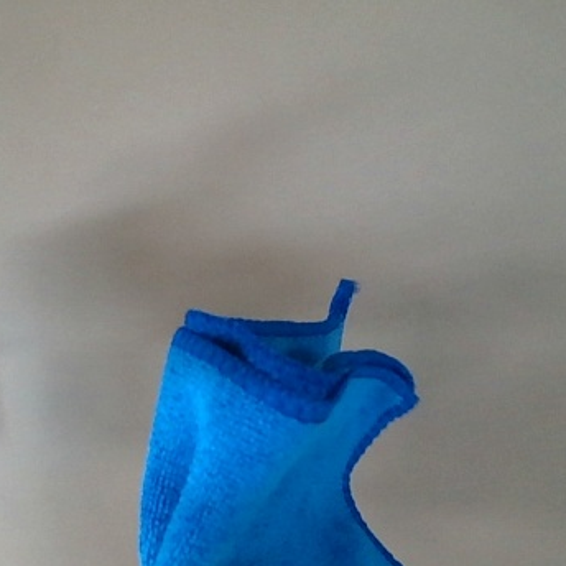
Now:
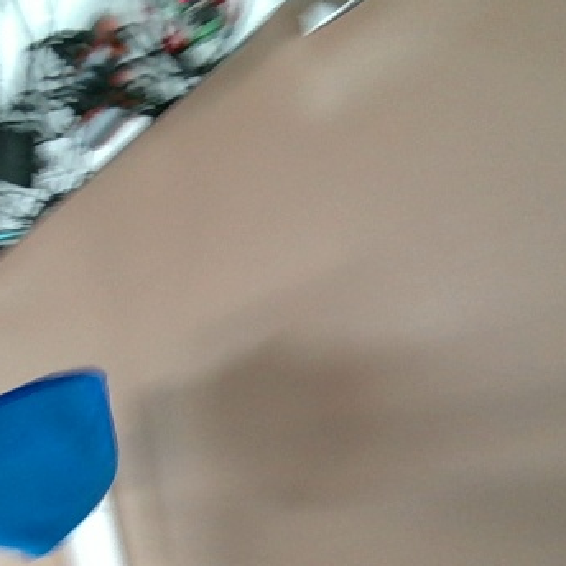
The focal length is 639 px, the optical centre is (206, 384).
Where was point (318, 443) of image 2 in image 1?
[141, 321]
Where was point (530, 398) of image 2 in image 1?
[331, 290]
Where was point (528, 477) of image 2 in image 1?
hidden
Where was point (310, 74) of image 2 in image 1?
out of view
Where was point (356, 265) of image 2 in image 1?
[186, 138]
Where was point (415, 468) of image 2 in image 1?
hidden
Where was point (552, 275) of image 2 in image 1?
[361, 168]
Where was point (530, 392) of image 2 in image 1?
[331, 284]
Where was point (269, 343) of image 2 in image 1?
[99, 213]
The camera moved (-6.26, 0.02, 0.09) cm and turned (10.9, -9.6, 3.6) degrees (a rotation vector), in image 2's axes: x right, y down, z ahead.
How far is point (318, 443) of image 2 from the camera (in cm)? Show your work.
Match in image 1: (141, 321)
Lens distortion: small
With the camera's turn undone = (141, 321) rotated by (-10.9, 9.6, -3.6) degrees = (249, 444)
Shift in x = 249 - 318 = -69 px
Pixels from centre = 249 - 206 = 43 px
Depth = (focal length * move right - pixels from centre * move ahead) / shift = (639 * (-6.26) - 43 * 0.09) / (-69) = (-4000.14 - 3.87) / (-69) = -4004.01 / (-69) = 58.0 cm
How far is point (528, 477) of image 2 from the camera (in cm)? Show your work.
Match in image 1: hidden, so can't triangulate
Estimated depth: about 45.3 cm
